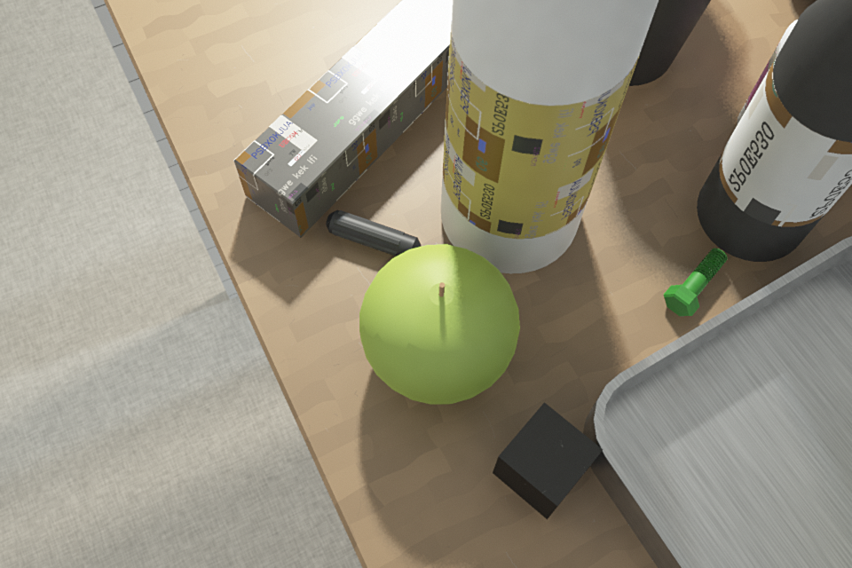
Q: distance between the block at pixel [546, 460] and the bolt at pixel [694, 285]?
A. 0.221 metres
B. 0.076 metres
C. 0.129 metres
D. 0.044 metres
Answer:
C
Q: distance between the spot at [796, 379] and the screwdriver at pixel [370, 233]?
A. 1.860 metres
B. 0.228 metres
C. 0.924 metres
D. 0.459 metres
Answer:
B
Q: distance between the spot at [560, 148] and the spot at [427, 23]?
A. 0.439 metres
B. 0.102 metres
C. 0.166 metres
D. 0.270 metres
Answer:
C
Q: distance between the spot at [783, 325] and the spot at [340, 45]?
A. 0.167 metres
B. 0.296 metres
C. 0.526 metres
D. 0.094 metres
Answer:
B
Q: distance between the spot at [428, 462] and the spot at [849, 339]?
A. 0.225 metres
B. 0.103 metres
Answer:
A
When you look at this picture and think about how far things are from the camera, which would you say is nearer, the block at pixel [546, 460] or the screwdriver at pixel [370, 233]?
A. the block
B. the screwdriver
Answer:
A
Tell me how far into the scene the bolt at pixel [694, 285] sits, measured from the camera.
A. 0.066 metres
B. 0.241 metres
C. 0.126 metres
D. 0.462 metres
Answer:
D
